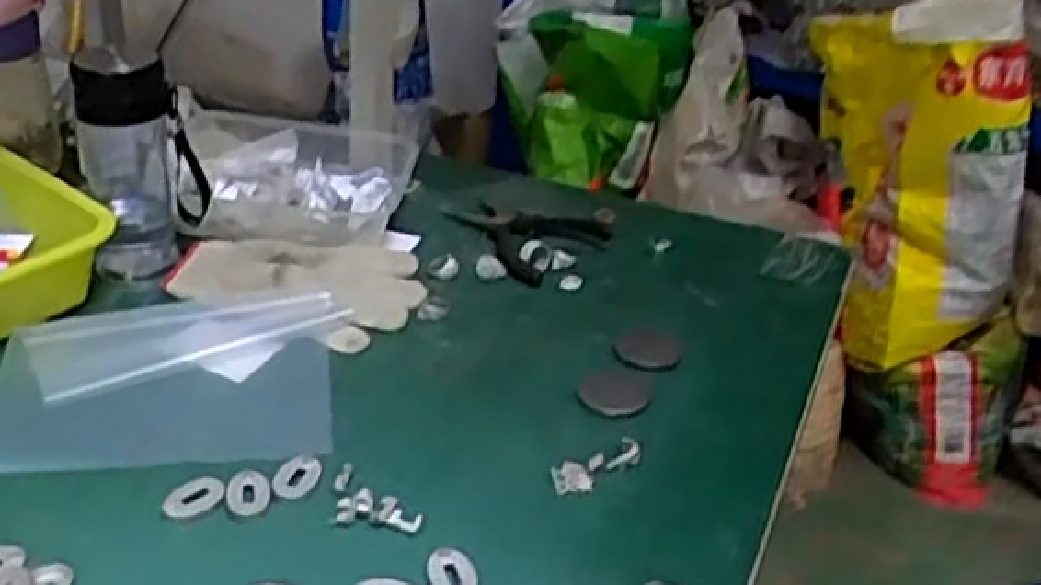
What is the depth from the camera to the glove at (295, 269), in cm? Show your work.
Edges: (164, 285), (425, 299)
Real size parallel to the image plane ≈ 21.1 cm
Size in the image = √((425 − 164)² + (299 − 285)²) = 261 px
Focal length ≈ 1080 px
Distance = focal length × real size ÷ size in the image = 1080 × 21.1 ÷ 261 = 87.3 cm
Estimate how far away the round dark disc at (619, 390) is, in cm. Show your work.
Edges: (576, 393), (652, 393)
Real size parallel to the image plane ≈ 5.4 cm
Size in the image = 652 − 576 = 76 px
Distance = focal length × real size ÷ size in the image = 1080 × 5.4 ÷ 76 = 76.7 cm
